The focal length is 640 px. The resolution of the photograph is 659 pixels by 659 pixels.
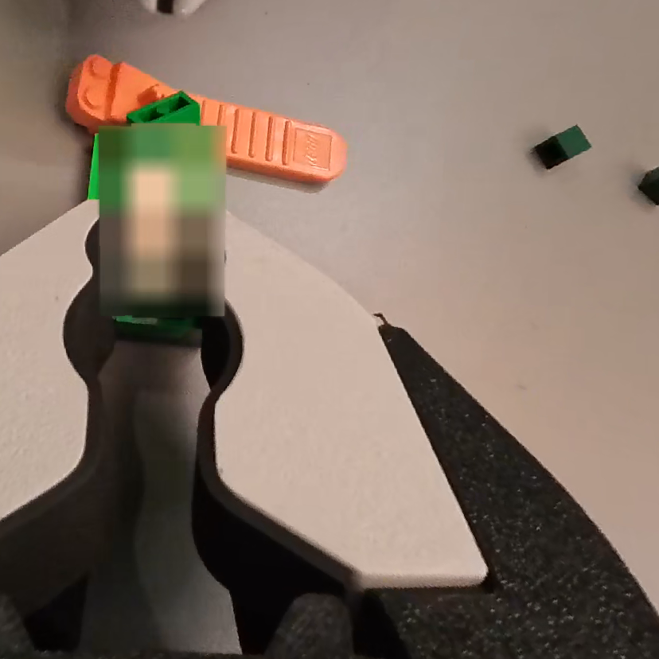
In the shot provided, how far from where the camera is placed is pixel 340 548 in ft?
0.230

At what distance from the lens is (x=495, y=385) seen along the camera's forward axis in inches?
7.27

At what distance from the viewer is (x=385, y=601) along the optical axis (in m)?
0.068

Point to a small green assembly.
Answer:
[157,329]

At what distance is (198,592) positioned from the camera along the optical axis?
14.1 cm

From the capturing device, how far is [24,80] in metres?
0.140

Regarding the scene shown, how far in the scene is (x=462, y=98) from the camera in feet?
0.654

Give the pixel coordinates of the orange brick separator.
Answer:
(270, 148)
